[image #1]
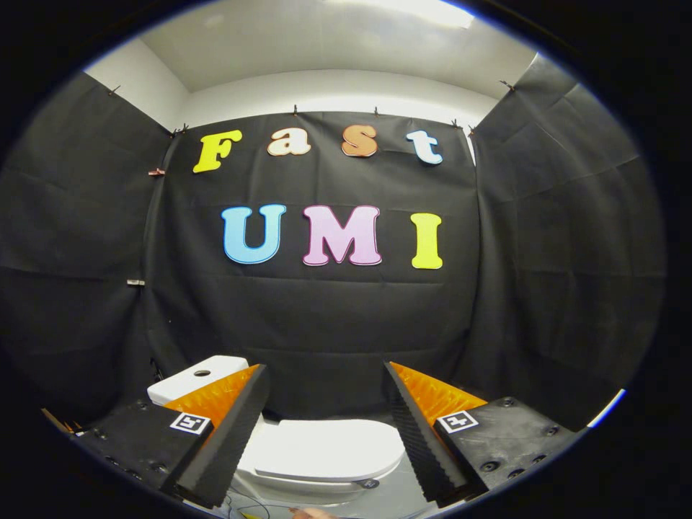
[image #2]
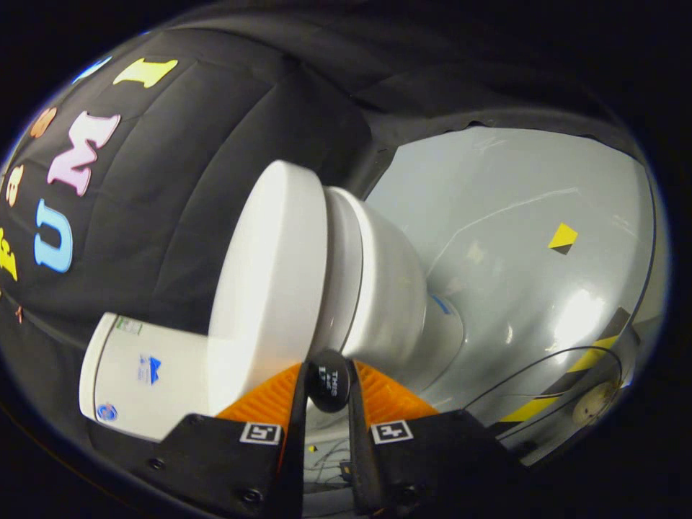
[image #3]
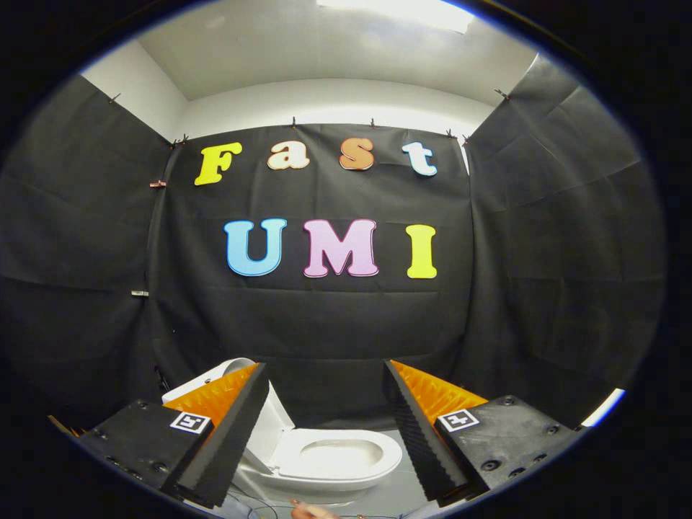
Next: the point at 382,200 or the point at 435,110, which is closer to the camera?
The point at 382,200
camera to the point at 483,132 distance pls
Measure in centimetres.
118 cm
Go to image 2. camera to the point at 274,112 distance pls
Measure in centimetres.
58 cm
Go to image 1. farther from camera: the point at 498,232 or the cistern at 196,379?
The point at 498,232
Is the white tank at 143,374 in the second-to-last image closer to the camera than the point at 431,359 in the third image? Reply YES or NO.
YES
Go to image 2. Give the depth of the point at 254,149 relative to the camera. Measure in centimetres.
62 cm
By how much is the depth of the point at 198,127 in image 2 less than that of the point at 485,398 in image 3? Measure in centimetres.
29 cm
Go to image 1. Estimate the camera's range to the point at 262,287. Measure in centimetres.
96 cm
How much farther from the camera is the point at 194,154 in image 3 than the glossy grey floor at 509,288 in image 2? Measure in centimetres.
95 cm
